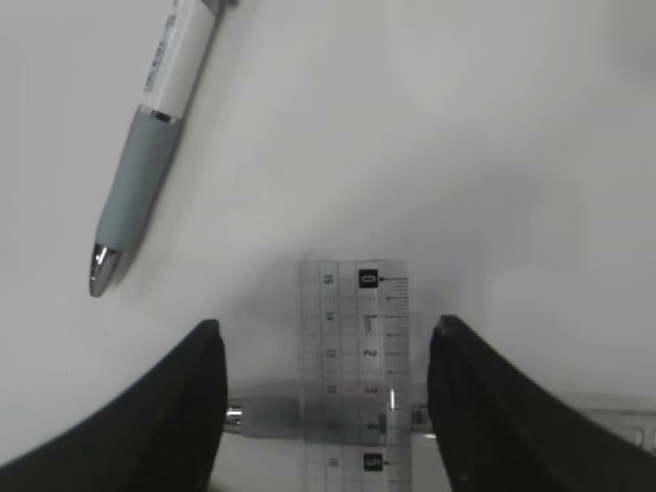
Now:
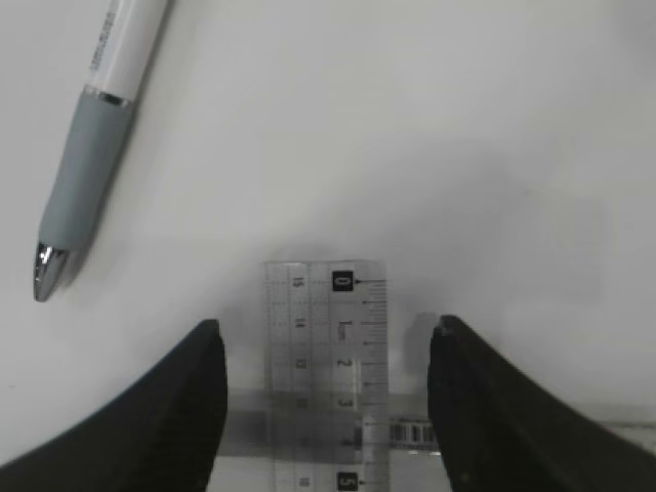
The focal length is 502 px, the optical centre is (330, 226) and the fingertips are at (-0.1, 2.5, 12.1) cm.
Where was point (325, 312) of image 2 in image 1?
[352, 306]
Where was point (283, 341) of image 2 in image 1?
[315, 333]
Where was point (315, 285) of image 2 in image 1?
[343, 282]
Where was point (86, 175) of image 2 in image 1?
[138, 184]
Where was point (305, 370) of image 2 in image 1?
[335, 359]
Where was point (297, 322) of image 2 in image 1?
[327, 315]
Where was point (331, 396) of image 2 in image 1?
[358, 383]
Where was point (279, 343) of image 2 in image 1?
[311, 335]
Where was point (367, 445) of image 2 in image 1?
[391, 428]
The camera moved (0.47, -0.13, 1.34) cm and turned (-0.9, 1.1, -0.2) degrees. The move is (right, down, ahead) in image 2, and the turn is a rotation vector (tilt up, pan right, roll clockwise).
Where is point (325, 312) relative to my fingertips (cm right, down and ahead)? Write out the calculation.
Match in image 1: (352, 306)
Lens distortion: small
Corrected for the turn = (352, 306) rotated by (0.9, -1.1, 0.2) degrees = (342, 298)
Shift in x = 342 - 325 = 17 px
Pixels from centre = 342 - 330 = 12 px
Depth = (focal length * move right - pixels from centre * move ahead) / shift = (502 * 0.47 - 12 * 1.34) / 17 = (235.94 - 16.08) / 17 = 219.86 / 17 = 12.9 cm
Right of the camera = (x - centre x) * depth / focal length = (325 - 330) * 12.9 / 502 = -0.1 cm
Down from the camera = (y - centre y) * depth / focal length = (312 - 226) * 12.9 / 502 = 2.2 cm
Offset = (right, down, depth) - fingertips = (-0.1, 2.2, 12.9) - (-0.1, 2.5, 12.1) = (0.0, -0.3, 0.8) cm
If I closed now, would that point be between the fingertips? maybe
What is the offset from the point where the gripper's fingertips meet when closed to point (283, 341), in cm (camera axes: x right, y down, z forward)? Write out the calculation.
Match in image 1: (315, 333)
Lens distortion: small
Corrected for the turn = (315, 333) rotated by (0.9, -1.1, 0.2) degrees = (305, 325)
Shift in x = 305 - 283 = 22 px
Pixels from centre = 305 - 330 = -25 px
Depth = (focal length * move right - pixels from centre * move ahead) / shift = (502 * 0.47 - (-25) * 1.34) / 22 = (235.94 - (-33.5)) / 22 = 269.44 / 22 = 12.2 cm
Right of the camera = (x - centre x) * depth / focal length = (283 - 330) * 12.2 / 502 = -1.1 cm
Down from the camera = (y - centre y) * depth / focal length = (341 - 226) * 12.2 / 502 = 2.8 cm
Offset = (right, down, depth) - fingertips = (-1.1, 2.8, 12.2) - (-0.1, 2.5, 12.1) = (-1.0, 0.3, 0.1) cm
If I closed now, would that point be between the fingertips? yes
